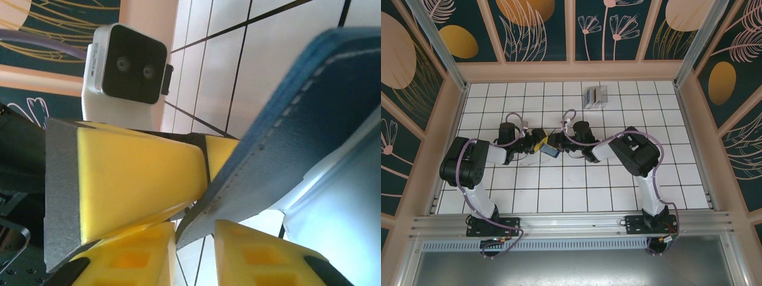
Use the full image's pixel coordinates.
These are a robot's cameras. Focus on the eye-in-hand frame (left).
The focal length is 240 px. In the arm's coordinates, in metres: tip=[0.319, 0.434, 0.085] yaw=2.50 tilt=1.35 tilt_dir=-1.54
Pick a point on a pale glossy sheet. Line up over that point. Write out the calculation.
Pale glossy sheet: at (333, 203)
Where the gripper would land: (195, 232)
Offset right in the picture ≈ 0.007 m
Offset up in the picture ≈ 0.013 m
Picture right, in the arm's axes = (cos(yaw), sin(yaw)) = (cos(2.50), sin(2.50)) = (-0.801, 0.598)
Picture up, in the arm's axes = (-sin(yaw), cos(yaw)) = (-0.598, -0.801)
Move = offset right × picture right + offset up × picture up = 0.007 × (-0.801, 0.598) + 0.013 × (-0.598, -0.801) = (-0.013, -0.006) m
Target = tip + move = (0.319, 0.434) + (-0.013, -0.006) = (0.306, 0.428) m
Length of the move = √((-0.013)² + (-0.006)²) = 0.014 m
Lined up already (within 0.02 m)? 0.014 < 0.02, so yes
